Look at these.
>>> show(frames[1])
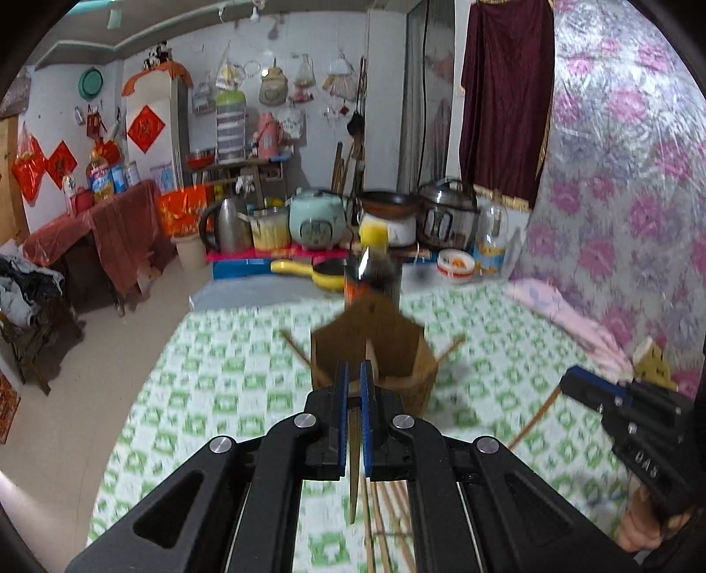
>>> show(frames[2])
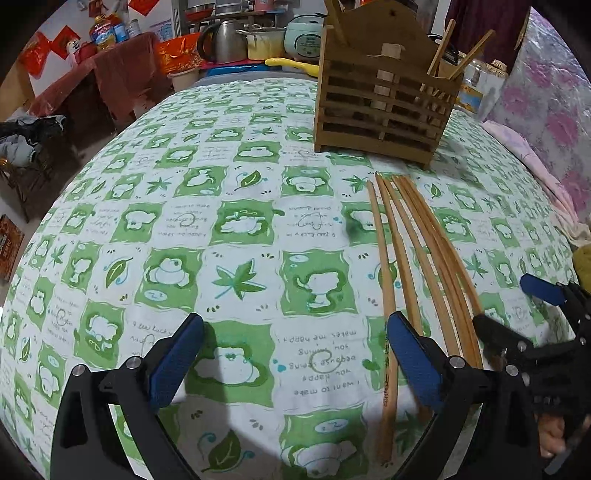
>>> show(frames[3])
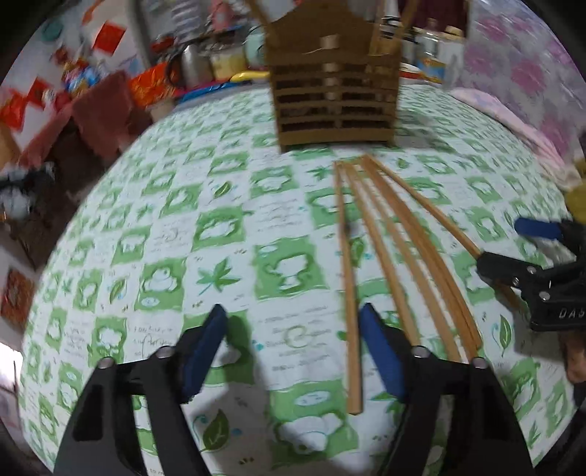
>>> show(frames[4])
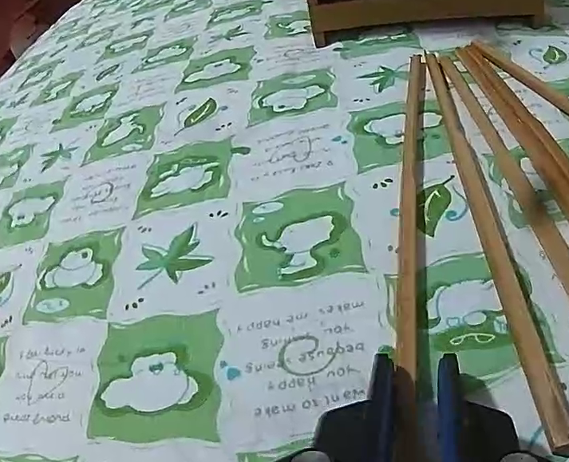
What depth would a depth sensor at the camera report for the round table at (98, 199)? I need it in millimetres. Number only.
215
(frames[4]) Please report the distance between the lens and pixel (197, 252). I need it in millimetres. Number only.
175
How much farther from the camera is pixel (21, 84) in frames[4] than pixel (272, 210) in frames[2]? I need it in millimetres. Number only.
215
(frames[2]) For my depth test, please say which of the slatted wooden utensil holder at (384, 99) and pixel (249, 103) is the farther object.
pixel (249, 103)
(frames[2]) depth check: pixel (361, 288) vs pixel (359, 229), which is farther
pixel (359, 229)
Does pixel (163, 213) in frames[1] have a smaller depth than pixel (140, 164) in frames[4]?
Nope
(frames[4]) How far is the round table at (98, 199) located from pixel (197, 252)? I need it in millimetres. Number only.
71
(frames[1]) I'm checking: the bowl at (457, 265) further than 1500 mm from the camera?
Nope
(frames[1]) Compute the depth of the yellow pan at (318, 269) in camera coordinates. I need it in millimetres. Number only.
773
